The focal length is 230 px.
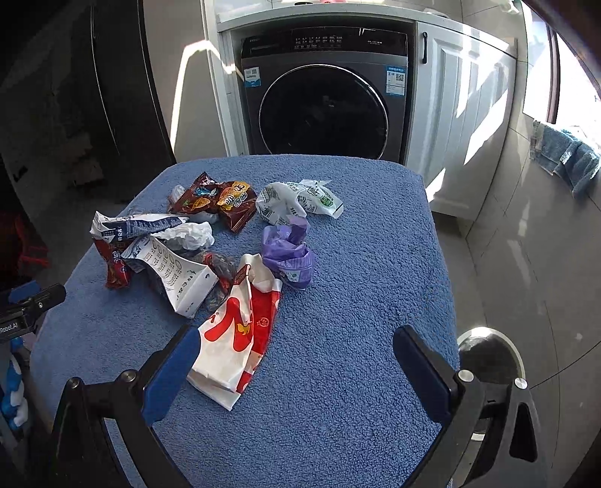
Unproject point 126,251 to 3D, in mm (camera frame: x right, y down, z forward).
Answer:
(-209, -12, 227)

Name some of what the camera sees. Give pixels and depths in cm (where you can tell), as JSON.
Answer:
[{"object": "brown snack bag", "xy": [218, 201], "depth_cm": 29.7}, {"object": "crumpled white bag", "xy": [296, 199]}, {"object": "dark washing machine", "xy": [323, 97], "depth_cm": 63.8}, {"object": "white printed pouch", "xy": [176, 274], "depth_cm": 21.6}, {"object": "round black bin", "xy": [488, 360]}, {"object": "blue towel", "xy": [567, 157]}]

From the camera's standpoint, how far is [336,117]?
681mm

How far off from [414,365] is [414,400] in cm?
10.6

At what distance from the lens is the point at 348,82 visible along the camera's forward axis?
22.37 inches

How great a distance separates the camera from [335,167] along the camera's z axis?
0.406 m

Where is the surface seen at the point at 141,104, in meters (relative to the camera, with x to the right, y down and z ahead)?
(-0.789, -0.795, 0.762)

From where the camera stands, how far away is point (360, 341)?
0.626 feet

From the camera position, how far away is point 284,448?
13.3cm

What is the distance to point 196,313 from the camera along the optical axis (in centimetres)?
22.0

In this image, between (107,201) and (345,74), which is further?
(107,201)

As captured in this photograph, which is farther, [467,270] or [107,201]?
[107,201]

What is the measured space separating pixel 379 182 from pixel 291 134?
1.845 feet

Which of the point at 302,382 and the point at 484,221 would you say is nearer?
the point at 302,382

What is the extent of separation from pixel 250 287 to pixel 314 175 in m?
0.261

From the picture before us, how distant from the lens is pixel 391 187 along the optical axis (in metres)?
0.350

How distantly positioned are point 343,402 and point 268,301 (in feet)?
0.358

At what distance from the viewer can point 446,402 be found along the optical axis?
0.182 ft
